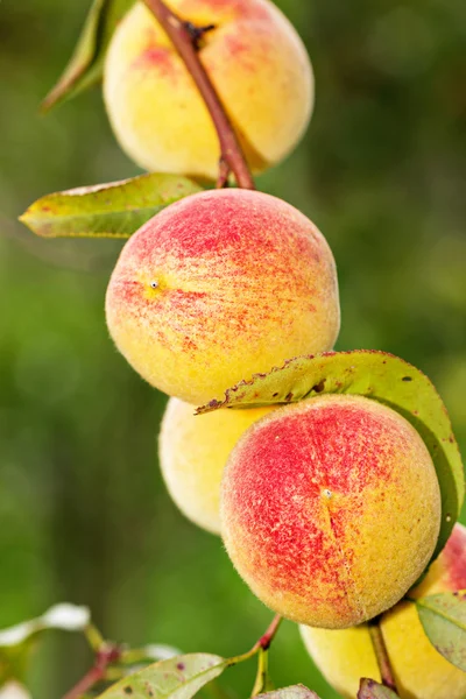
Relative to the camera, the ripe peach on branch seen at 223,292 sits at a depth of 38cm.
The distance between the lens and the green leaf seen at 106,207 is 45cm.
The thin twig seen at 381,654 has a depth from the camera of 40cm.
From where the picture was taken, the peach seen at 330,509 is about 36cm away.
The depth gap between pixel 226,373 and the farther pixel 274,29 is 13cm.
